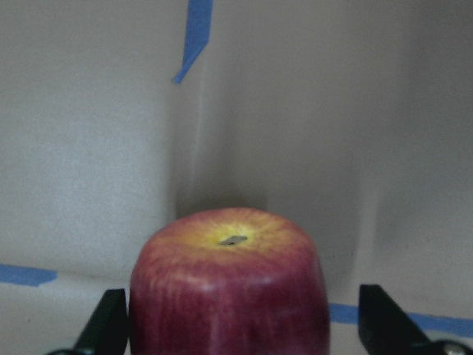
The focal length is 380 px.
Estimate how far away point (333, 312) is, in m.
0.181
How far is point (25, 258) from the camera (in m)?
0.183
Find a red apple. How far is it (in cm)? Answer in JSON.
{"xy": [227, 283], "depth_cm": 11.8}
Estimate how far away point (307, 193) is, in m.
0.170
